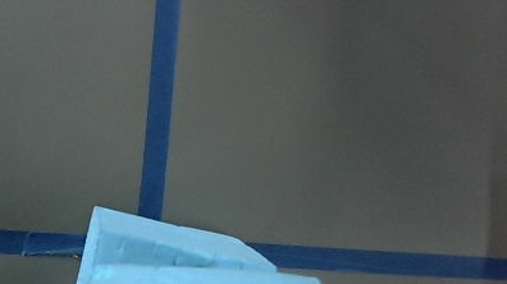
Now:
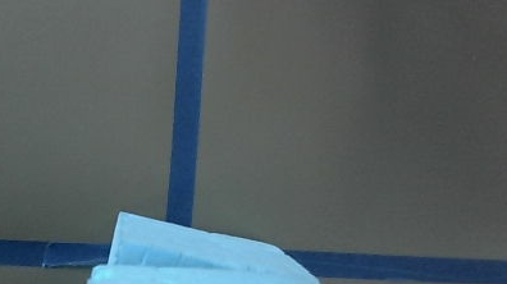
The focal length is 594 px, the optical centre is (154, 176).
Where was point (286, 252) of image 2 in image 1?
[247, 244]
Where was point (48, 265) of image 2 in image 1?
[27, 253]
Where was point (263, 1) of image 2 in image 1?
[230, 14]
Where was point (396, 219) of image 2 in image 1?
[346, 216]
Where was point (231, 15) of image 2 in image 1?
[201, 26]
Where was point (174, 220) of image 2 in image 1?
[146, 214]
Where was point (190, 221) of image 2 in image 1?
[160, 215]
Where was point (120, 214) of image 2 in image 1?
[96, 208]
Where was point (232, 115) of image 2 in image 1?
[200, 118]
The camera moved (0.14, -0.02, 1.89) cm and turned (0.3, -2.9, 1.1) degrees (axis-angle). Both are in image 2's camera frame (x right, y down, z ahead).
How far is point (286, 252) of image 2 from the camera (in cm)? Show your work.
In image 1: (247, 244)
Lens distortion: small
Without the rotation = (247, 244) rotated by (-0.3, 2.9, -1.1) degrees = (279, 246)
Parallax in x = 279 - 286 = -7 px, too small to triangulate
Depth ≈ 23.0 cm
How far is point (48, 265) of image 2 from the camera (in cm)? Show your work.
In image 1: (27, 253)
Lens distortion: small
Without the rotation = (27, 253) rotated by (-0.3, 2.9, -1.1) degrees = (60, 258)
Parallax in x = 60 - 48 = 12 px
Pixels from centre = 60 - 154 = -94 px
Depth = (focal length × move right - pixels from centre × move ahead) / parallax = (594 × 0.14 - (-94) × 1.89) / 12 = (83.16 - (-177.66)) / 12 = 260.82 / 12 = 21.7 cm
